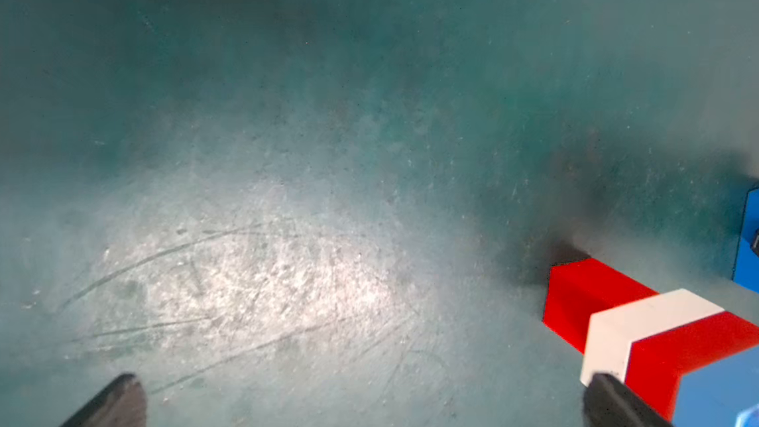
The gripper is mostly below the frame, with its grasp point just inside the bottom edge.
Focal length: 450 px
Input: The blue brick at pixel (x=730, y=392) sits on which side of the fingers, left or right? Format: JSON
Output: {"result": "right"}
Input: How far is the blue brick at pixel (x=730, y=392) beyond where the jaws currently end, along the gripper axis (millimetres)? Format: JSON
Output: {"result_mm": 40}
